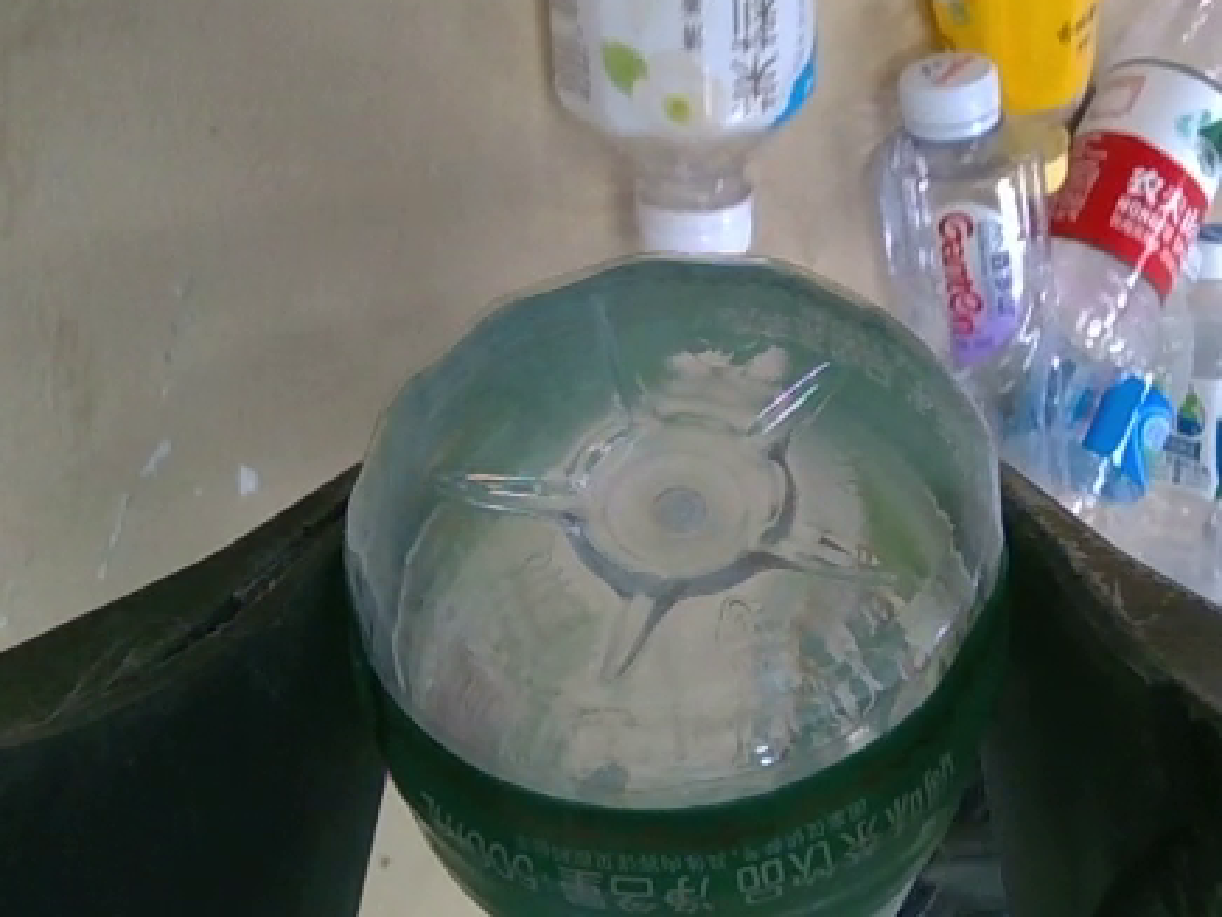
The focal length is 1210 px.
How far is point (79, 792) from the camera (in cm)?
6.8
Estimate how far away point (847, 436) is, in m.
0.121
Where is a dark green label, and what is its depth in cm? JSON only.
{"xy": [763, 867], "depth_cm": 10.3}
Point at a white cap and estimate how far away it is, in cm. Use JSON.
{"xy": [954, 110], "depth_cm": 38.6}
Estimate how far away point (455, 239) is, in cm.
29.5
